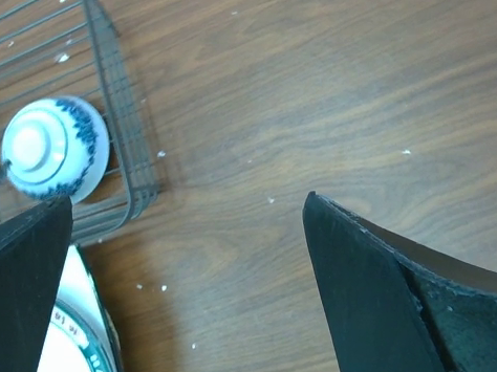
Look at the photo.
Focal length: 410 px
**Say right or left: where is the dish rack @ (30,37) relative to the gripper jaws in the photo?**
left

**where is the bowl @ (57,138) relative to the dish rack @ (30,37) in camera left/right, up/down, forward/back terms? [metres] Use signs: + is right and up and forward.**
(0.068, -0.127, -0.110)

